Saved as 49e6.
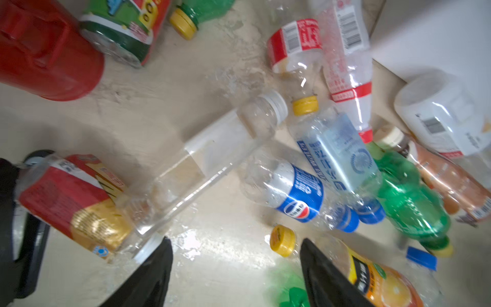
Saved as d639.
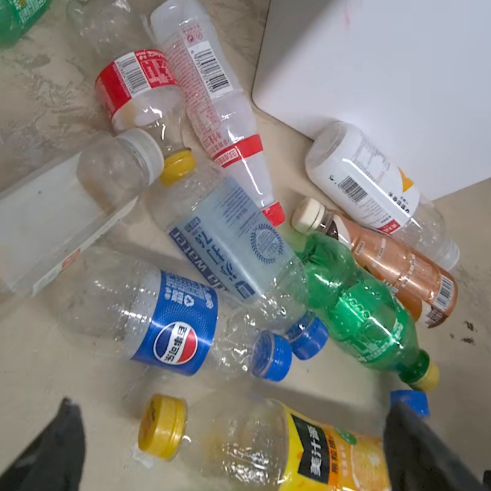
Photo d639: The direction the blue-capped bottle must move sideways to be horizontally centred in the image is right.
